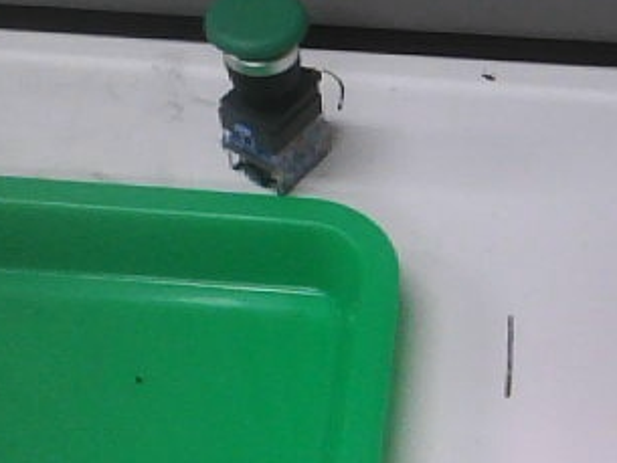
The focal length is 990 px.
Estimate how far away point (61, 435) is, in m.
0.352
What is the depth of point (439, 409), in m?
0.365
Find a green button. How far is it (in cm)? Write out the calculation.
Position in the image: (253, 23)
Edges: (205, 22), (306, 22)
Span in pixels = 306 - 205 = 101 px
Physical span: about 3.7 cm
Depth = focal length * physical span / span in pixels = 990 * 3.7 / 101 = 36.3 cm
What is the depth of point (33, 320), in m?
0.378
